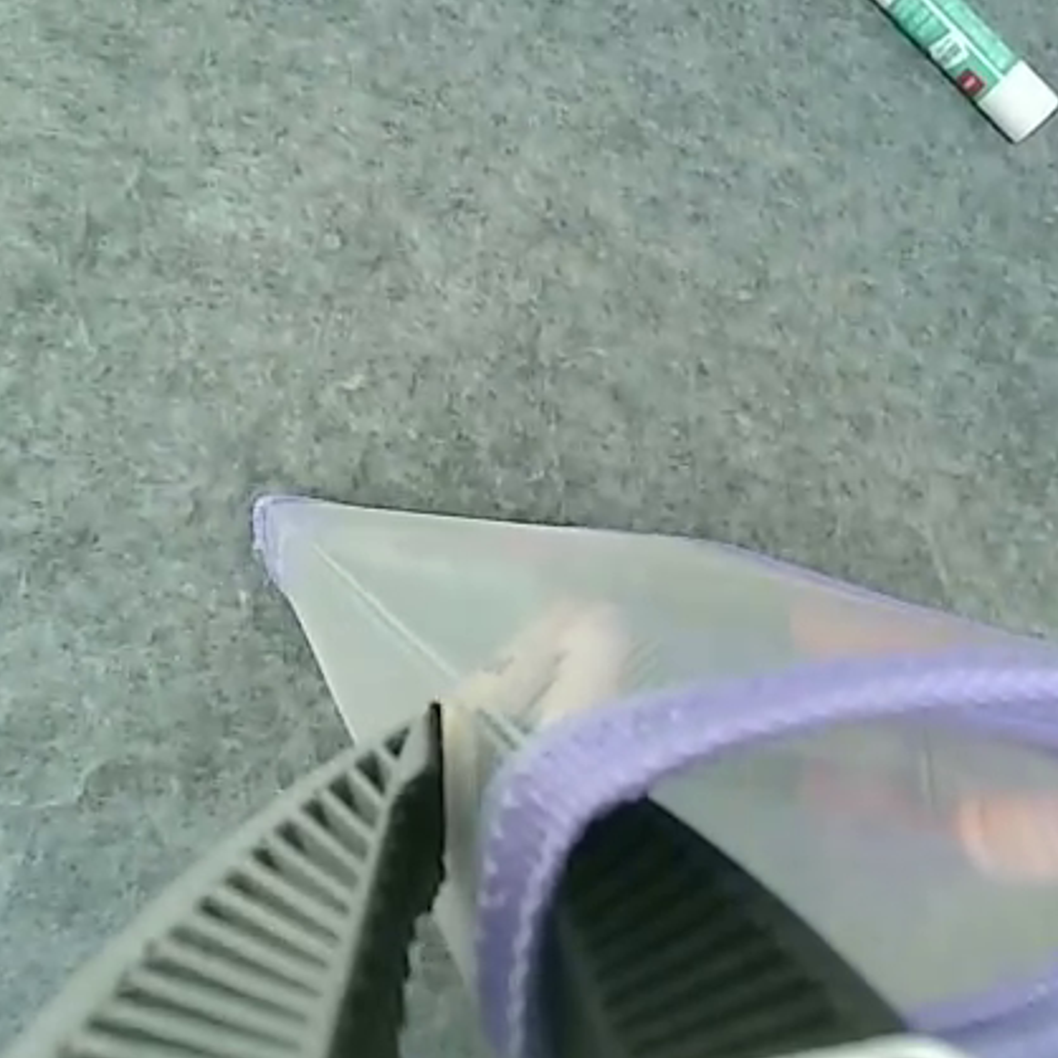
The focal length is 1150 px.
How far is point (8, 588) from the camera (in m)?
0.24
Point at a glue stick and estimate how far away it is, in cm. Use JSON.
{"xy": [958, 39], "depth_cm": 34.7}
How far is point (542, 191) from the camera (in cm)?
30.0
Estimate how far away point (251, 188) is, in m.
0.28
